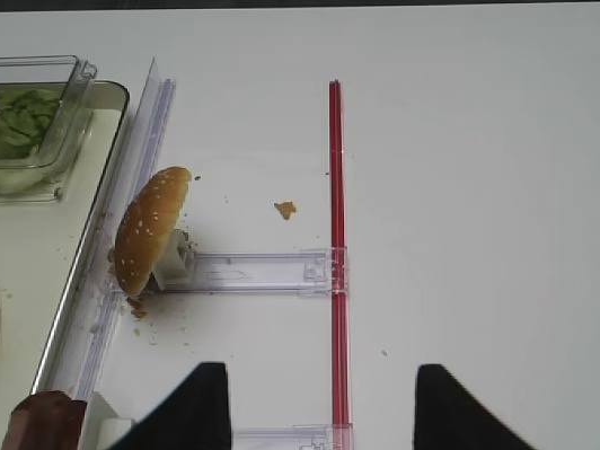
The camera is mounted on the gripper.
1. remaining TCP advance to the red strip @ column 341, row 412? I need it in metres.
roughly 0.185 metres
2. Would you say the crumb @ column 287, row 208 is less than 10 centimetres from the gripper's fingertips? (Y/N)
N
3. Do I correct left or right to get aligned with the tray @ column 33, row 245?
left
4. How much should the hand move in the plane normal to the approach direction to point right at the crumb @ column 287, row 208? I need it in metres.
left: 0.027 metres, then down: 0.056 metres
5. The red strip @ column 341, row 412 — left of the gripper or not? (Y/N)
N
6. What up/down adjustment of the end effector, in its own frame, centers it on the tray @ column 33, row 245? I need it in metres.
down: 0.077 metres
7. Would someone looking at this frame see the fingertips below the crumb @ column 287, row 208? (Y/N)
Y
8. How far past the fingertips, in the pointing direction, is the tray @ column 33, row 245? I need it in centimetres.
roughly 30.1 centimetres
